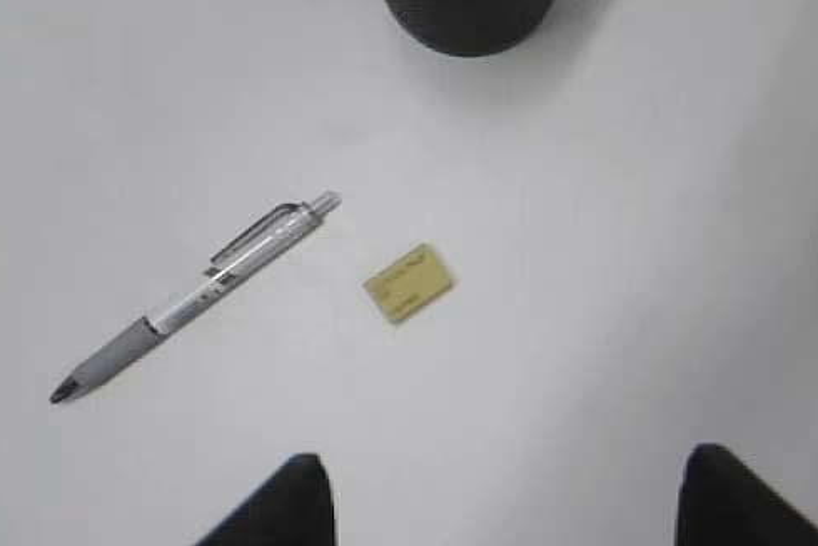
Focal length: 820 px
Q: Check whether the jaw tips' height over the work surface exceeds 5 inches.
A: yes
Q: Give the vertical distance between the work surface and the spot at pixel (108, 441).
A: 0.0 inches
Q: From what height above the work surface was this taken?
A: 14.1 inches
